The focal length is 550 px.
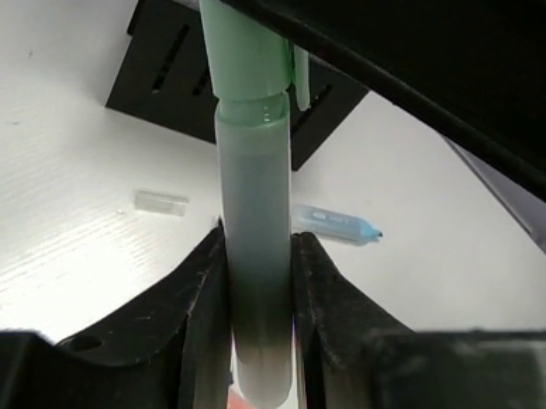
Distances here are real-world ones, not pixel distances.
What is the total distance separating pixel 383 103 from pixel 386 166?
10.5 centimetres

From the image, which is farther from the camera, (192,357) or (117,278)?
(117,278)

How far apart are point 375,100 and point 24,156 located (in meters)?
0.41

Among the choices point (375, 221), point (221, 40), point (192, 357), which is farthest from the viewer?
point (375, 221)

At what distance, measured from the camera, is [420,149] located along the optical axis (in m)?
0.66

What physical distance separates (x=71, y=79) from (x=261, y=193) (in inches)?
16.07

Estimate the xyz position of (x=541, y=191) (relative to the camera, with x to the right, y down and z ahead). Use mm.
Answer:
(41, -2, 83)

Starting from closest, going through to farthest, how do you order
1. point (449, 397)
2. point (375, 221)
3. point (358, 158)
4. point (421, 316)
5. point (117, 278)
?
1. point (449, 397)
2. point (117, 278)
3. point (421, 316)
4. point (375, 221)
5. point (358, 158)

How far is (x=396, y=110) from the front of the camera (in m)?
0.68

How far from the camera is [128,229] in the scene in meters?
0.42

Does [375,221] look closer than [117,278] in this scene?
No

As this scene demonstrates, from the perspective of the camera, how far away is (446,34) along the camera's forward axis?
0.262 ft

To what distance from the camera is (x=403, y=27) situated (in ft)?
0.27

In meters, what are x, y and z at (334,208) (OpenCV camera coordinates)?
(0.060, 0.004, 0.535)

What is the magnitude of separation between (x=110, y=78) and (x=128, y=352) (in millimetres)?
480

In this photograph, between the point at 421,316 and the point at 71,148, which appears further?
the point at 421,316

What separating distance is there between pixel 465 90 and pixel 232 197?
0.160 ft

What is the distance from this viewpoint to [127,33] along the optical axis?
52.4cm

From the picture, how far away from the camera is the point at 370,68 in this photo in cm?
8.4

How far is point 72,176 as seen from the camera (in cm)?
41.9

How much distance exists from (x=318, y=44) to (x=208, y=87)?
0.37 metres

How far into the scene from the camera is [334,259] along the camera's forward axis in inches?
19.74

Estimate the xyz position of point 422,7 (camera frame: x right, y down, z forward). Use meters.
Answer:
(0.022, -0.029, 0.079)
